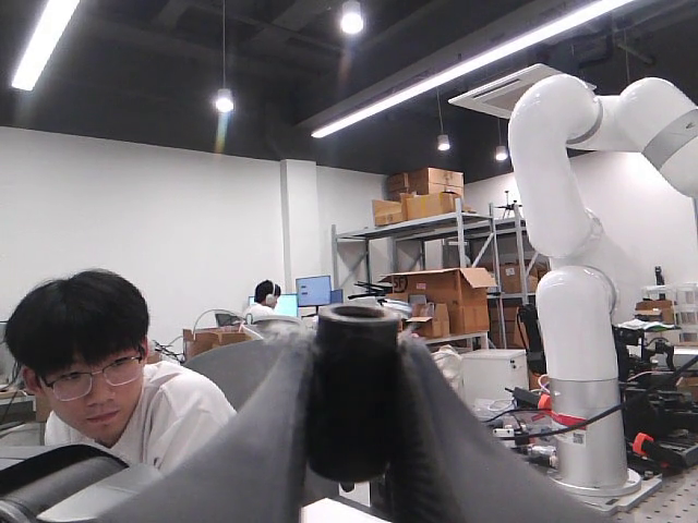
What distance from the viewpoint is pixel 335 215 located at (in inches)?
194.59

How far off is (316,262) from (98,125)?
6.564 feet

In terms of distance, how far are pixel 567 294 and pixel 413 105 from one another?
15.953 ft

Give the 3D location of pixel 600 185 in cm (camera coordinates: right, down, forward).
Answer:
(219.7, -44.6, 474.8)

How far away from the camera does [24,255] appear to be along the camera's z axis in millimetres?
3318

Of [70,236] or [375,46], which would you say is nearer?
[70,236]

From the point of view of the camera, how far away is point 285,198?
466.6 cm

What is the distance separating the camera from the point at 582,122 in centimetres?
77.3

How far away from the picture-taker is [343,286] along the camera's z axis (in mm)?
4795

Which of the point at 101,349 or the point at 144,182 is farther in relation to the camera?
the point at 144,182

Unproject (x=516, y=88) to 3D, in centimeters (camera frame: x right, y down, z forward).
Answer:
(111.5, -100.3, 363.8)

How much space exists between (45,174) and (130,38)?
1119 mm

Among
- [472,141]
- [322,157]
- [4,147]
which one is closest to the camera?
[4,147]

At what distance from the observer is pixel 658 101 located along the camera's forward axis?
2.454ft

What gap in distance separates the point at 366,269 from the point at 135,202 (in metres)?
2.132

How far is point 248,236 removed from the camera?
4.353 m

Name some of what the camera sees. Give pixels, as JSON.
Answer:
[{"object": "sleeve", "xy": [351, 402]}]

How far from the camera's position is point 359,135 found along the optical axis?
532.4cm
